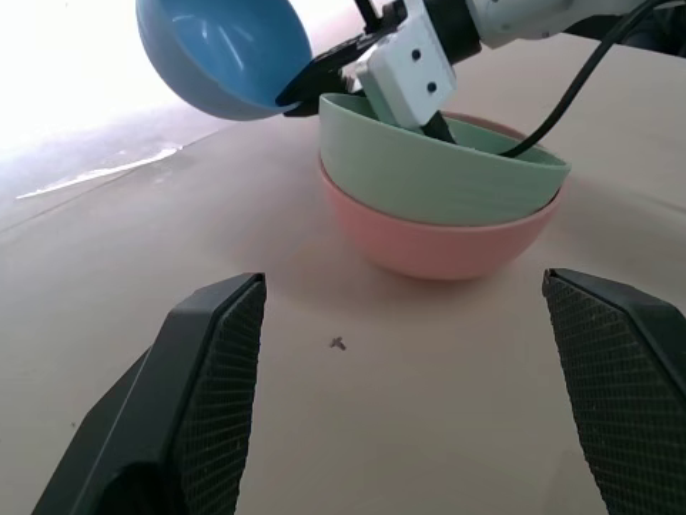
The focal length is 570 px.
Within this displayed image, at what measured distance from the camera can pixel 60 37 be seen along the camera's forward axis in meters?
0.59

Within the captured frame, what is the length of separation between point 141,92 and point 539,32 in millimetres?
343

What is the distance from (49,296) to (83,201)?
0.09 meters

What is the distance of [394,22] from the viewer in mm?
301

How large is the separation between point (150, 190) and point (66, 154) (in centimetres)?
8.5

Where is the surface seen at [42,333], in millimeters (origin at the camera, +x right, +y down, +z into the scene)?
(-141, 35, 267)

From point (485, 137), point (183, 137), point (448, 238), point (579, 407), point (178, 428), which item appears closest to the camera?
point (178, 428)

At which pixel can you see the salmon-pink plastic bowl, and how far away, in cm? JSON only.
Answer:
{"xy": [439, 243], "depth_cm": 26.1}

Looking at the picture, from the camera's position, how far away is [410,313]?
280 millimetres

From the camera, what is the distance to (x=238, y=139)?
1.402 ft

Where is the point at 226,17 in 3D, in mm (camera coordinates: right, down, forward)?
(-79, -163, 377)

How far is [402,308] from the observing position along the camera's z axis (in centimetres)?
28.3

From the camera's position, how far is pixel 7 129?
1.408 feet

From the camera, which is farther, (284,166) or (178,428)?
(284,166)

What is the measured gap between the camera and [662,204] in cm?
37.4

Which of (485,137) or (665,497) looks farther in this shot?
(485,137)

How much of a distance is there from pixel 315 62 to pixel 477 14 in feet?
0.31

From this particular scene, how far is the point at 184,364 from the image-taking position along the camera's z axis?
0.07m
